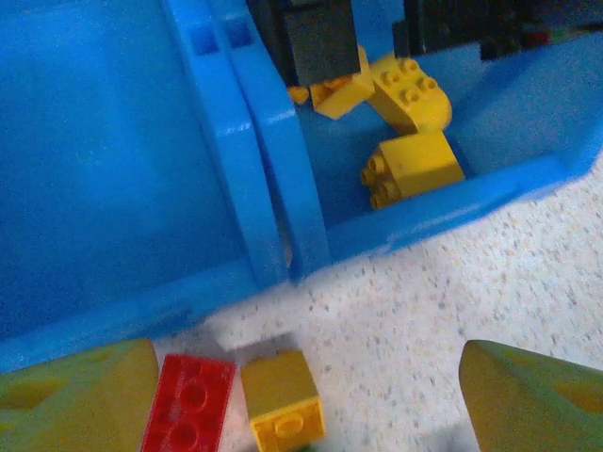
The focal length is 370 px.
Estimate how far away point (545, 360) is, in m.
0.076
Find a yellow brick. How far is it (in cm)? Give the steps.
Location: (281, 395)
Edge pixels: (249, 413), (317, 391)
Size in the image = √((317 − 249)² + (413 − 391)²) = 71 px
Physical size ≈ 3.0 cm
Depth = focal length × physical size ÷ size in the image = 370 × 3.0 ÷ 71 = 15.6 cm
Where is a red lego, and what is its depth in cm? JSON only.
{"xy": [193, 390], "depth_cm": 16.1}
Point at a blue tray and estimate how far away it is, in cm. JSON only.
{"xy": [138, 223], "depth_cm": 20.0}
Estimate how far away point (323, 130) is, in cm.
22.8
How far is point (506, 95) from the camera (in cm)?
20.1
